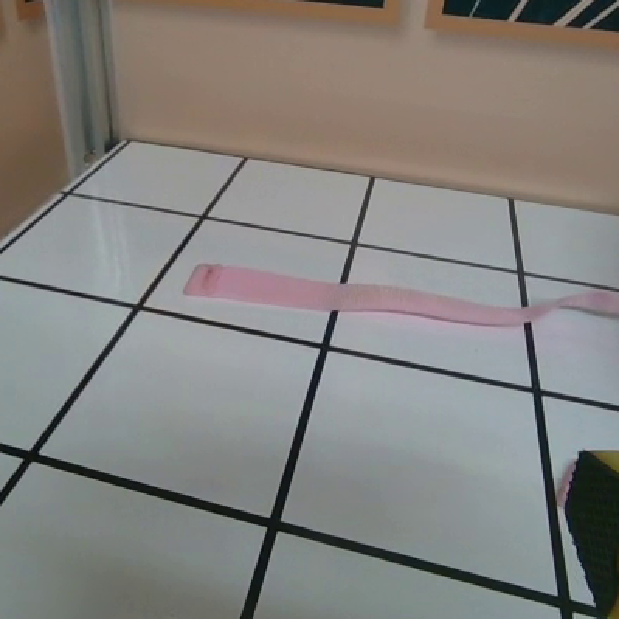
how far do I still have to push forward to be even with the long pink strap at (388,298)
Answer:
The long pink strap at (388,298): 8.9 in.
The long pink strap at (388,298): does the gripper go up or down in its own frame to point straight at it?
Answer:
Move down.
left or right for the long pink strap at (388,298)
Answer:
Right.
